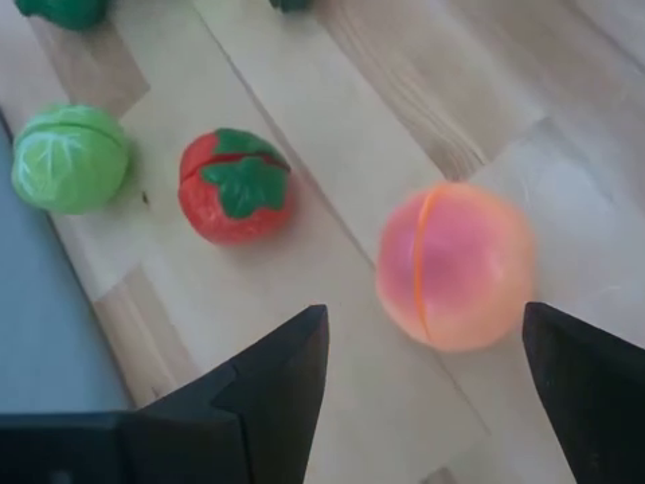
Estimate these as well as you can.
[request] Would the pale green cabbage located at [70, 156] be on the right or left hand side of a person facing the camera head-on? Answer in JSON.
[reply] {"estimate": "right"}
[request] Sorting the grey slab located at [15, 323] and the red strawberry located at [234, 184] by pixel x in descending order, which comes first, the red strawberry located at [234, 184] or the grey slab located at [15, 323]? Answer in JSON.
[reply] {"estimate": "the red strawberry"}
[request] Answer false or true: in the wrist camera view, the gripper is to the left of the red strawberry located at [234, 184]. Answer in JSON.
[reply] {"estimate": "false"}
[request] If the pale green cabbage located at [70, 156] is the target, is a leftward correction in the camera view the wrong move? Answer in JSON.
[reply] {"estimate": "no"}
